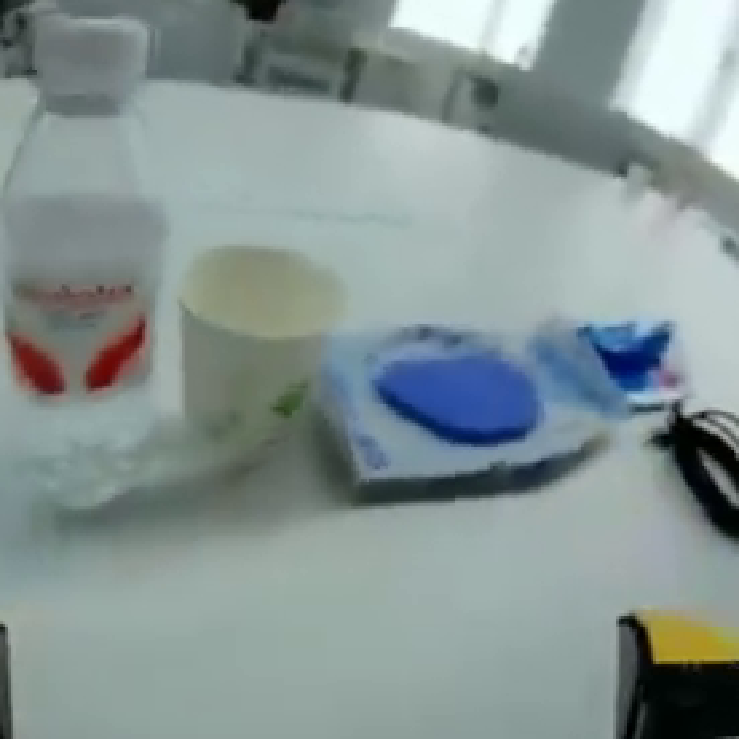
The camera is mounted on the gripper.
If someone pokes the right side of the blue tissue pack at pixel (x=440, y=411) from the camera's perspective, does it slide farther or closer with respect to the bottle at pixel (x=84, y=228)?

closer

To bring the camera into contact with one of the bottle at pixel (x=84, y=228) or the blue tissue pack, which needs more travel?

the blue tissue pack

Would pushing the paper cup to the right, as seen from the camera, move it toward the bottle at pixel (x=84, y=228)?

no

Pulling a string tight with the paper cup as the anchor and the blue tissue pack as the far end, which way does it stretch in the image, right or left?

right

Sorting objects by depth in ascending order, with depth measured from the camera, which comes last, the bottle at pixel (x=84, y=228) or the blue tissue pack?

the blue tissue pack

